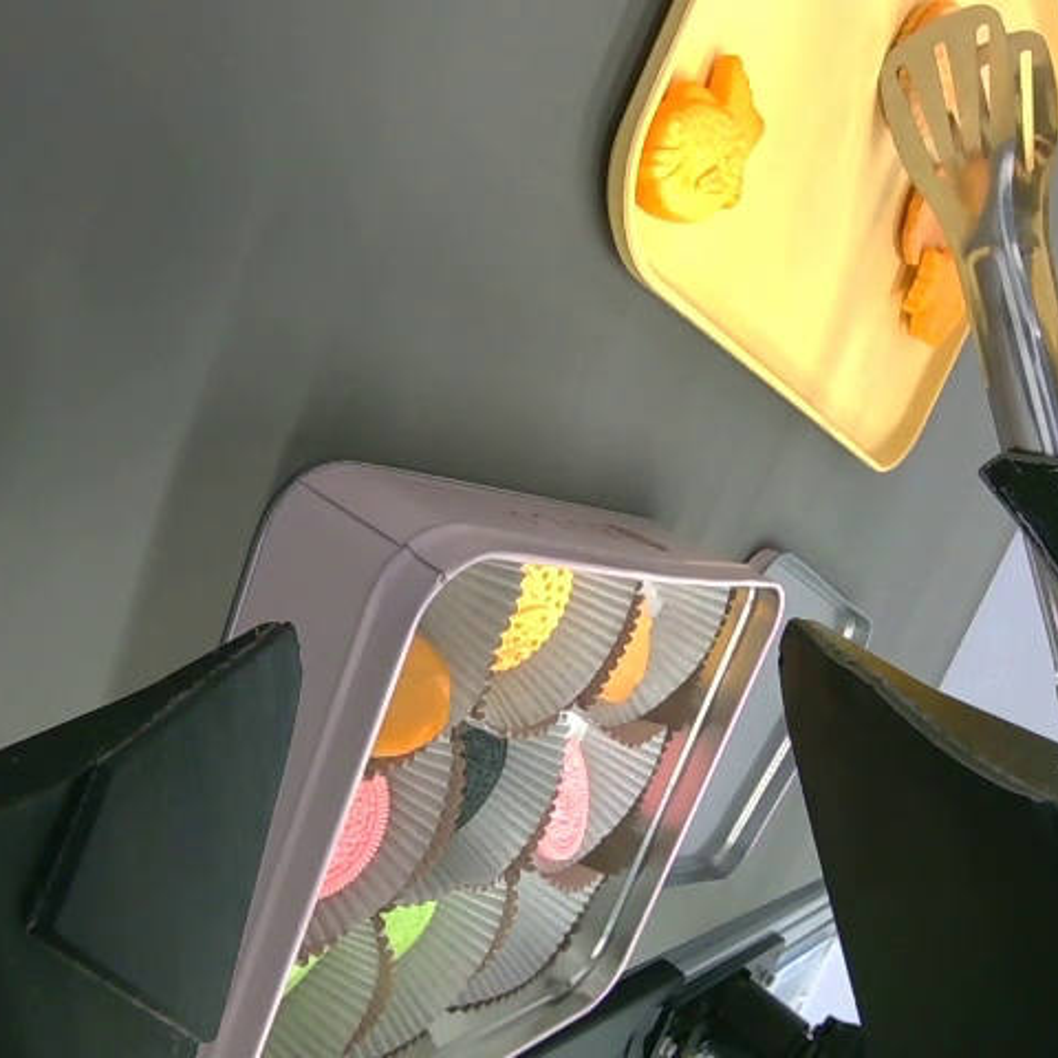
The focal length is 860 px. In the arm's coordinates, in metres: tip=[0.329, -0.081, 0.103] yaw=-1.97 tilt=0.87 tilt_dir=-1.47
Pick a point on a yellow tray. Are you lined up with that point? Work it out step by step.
Yellow tray: at (792, 281)
Spot straight below the gripper: (321, 519)
Offset right in the image ~ 0.227 m
Offset up in the image ~ 0.012 m
Image right, in the arm's axes = (cos(yaw), sin(yaw)) = (cos(-1.97), sin(-1.97)) = (-0.389, -0.921)
Image up, in the arm's axes = (-sin(yaw), cos(yaw)) = (0.921, -0.389)
Move = offset right * image right + offset up * image up = 0.227 * (-0.389, -0.921) + 0.012 * (0.921, -0.389) = (-0.077, -0.214) m
Goal = tip + move = (0.329, -0.081) + (-0.077, -0.214) = (0.252, -0.295) m
Length of the move = sqrt((-0.077)**2 + (-0.214)**2) = 0.227 m
Lined up (within 0.02 m)? 0.227 >= 0.02, so no
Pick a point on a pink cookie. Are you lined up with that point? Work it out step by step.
Pink cookie: at (366, 825)
Spot straight below the gripper: (321, 519)
Offset right in the image ~ 0.001 m
Offset up in the image ~ -0.097 m
Image right, in the arm's axes = (cos(yaw), sin(yaw)) = (cos(-1.97), sin(-1.97)) = (-0.389, -0.921)
Image up, in the arm's axes = (-sin(yaw), cos(yaw)) = (0.921, -0.389)
Move = offset right * image right + offset up * image up = 0.001 * (-0.389, -0.921) + (-0.097) * (0.921, -0.389) = (-0.090, 0.037) m
Goal = tip + move = (0.329, -0.081) + (-0.090, 0.037) = (0.239, -0.044) m
Length of the move = sqrt((-0.090)**2 + 0.037**2) = 0.097 m
Lined up (within 0.02 m)? 0.097 >= 0.02, so no
